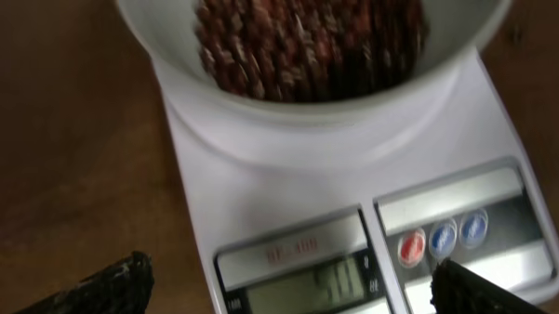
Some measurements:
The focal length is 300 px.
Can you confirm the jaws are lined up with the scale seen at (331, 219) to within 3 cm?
yes
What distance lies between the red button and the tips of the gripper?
6.3 cm
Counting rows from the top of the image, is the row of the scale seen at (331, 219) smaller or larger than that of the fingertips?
smaller
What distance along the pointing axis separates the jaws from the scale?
3.9 cm
